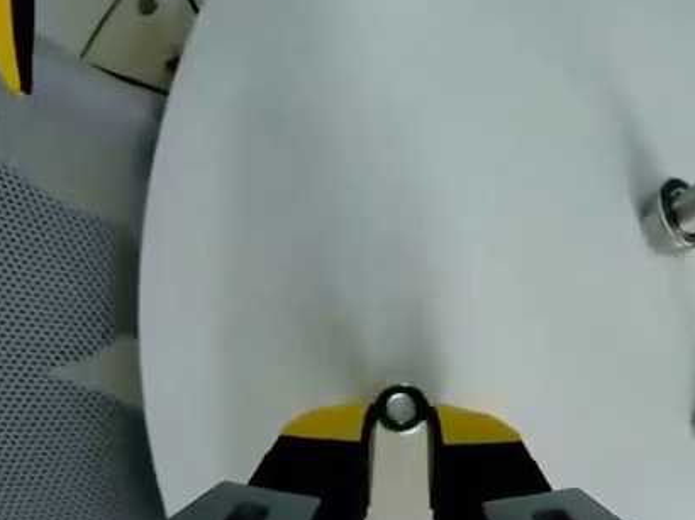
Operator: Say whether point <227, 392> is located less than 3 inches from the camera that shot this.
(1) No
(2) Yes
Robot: 1
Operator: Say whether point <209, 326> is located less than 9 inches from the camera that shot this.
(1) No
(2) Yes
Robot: 2
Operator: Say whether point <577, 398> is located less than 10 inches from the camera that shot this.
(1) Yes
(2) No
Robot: 1
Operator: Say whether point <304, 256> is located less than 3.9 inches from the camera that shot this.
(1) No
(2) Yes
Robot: 1
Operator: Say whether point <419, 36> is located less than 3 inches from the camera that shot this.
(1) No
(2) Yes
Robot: 1
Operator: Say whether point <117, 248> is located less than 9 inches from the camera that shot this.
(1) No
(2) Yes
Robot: 2
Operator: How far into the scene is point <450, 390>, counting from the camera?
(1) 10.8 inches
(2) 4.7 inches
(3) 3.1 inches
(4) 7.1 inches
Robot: 2
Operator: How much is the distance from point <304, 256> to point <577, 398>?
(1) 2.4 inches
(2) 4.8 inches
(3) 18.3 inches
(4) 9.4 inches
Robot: 2
